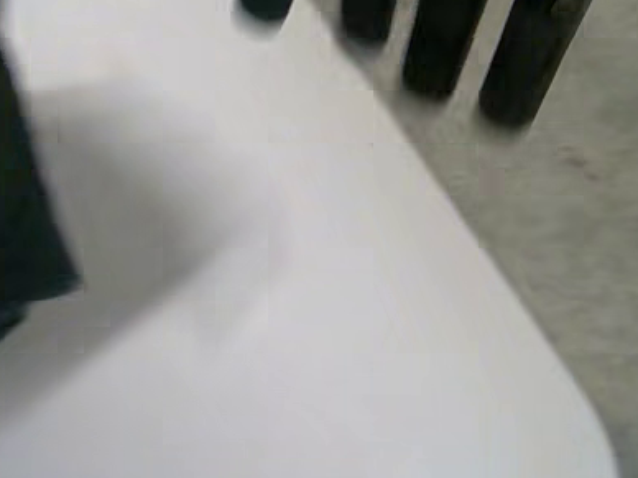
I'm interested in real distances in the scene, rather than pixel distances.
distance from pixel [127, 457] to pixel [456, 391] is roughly 0.273 meters
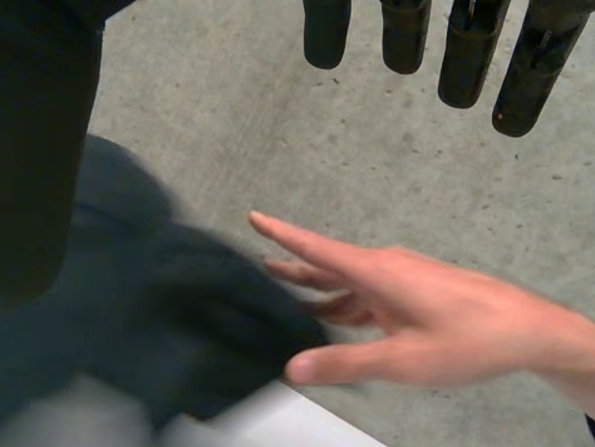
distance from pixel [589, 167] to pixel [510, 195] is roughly 0.102 meters
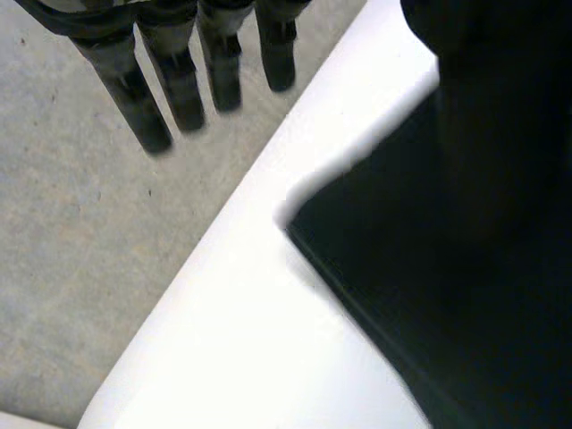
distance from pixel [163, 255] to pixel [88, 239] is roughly 0.102 meters
